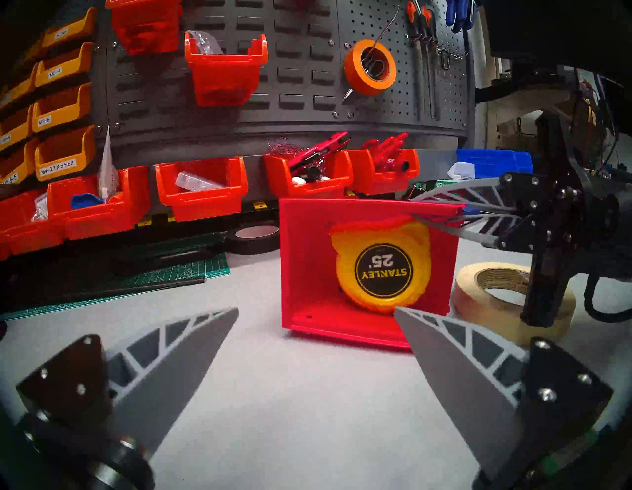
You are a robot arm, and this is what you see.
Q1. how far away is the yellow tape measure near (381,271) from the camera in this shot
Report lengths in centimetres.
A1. Its depth is about 19 cm.

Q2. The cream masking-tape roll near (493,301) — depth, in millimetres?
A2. 185 mm from the camera.

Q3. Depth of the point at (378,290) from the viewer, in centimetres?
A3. It's 19 cm away.

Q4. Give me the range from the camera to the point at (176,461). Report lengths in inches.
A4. That's 4 in.

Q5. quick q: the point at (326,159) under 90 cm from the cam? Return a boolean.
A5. true

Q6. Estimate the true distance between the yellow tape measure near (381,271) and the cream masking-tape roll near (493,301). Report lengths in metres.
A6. Best guess: 0.10 m.

